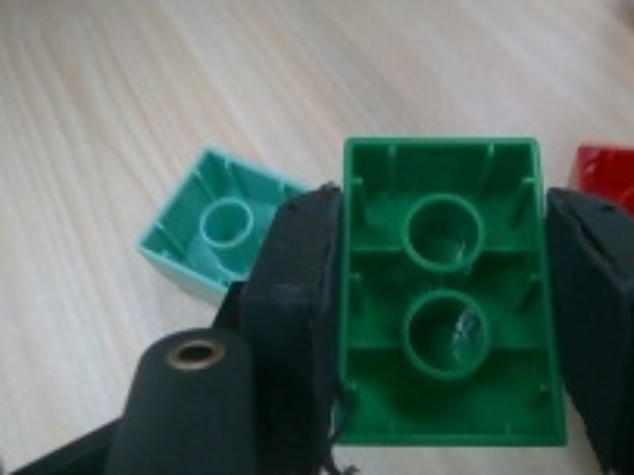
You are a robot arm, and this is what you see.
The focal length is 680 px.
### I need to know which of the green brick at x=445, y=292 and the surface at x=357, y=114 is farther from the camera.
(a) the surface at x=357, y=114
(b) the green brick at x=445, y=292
a

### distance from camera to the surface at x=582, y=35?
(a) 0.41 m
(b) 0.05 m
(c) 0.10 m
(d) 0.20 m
d

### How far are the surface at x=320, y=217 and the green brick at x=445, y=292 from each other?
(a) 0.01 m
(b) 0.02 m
b

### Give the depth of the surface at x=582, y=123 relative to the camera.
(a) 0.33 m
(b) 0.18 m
b

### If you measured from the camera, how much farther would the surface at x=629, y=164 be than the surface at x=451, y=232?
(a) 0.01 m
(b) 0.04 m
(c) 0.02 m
b

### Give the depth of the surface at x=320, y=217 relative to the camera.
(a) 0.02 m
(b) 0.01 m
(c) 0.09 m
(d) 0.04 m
c

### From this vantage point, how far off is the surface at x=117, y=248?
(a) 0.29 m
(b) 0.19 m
b

